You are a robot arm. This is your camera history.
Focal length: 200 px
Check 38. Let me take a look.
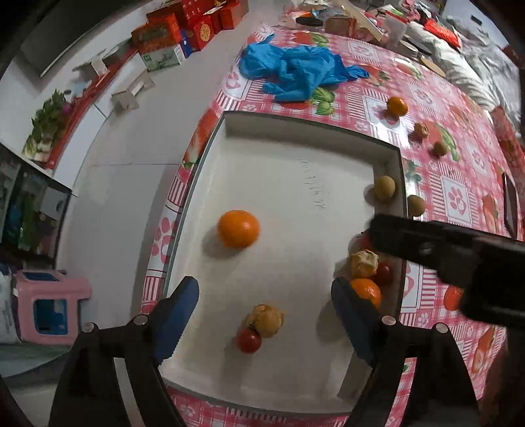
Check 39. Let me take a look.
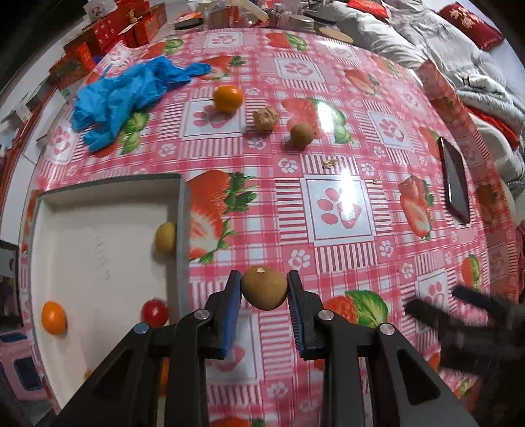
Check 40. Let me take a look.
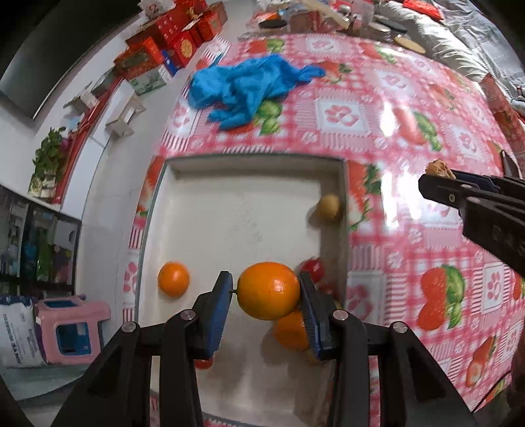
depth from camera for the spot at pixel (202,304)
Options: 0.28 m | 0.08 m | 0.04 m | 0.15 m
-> 0.08 m
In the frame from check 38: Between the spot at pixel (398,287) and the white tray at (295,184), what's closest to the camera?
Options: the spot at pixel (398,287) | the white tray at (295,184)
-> the spot at pixel (398,287)
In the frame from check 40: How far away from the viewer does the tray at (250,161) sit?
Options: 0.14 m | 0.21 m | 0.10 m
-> 0.21 m
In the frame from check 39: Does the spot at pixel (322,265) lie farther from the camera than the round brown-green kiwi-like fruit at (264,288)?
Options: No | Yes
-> Yes
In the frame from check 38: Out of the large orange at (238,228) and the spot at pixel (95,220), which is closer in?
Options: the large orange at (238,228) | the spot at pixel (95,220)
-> the large orange at (238,228)
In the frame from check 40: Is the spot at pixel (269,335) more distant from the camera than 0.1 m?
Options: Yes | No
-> Yes
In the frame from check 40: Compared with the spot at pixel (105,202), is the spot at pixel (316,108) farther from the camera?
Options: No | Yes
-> No
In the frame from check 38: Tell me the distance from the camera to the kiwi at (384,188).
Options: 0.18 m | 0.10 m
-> 0.18 m
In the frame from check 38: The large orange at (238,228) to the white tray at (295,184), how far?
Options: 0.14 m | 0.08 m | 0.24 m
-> 0.08 m
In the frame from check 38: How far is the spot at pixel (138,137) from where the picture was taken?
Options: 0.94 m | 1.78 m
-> 0.94 m
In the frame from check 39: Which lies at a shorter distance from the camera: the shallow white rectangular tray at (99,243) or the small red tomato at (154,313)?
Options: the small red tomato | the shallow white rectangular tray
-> the small red tomato
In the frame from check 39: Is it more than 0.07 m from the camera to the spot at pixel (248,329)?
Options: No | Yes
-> Yes
